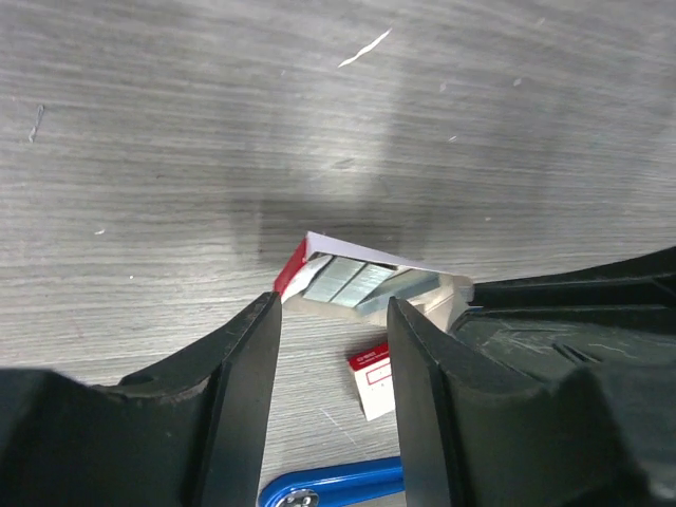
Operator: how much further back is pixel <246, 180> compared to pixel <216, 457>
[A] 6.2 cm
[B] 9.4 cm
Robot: B
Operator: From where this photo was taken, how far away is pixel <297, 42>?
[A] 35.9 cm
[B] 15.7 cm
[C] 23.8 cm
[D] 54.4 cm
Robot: B
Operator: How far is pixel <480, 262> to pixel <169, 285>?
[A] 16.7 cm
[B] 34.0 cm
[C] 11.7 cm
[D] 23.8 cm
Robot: A
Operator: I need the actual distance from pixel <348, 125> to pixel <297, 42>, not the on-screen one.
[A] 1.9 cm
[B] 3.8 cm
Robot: B
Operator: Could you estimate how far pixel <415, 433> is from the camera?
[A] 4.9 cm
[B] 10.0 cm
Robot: B
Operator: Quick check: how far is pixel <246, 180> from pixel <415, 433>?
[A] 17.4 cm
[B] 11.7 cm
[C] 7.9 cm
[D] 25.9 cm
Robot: B
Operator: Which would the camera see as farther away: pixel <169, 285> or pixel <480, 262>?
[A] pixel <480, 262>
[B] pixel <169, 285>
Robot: A
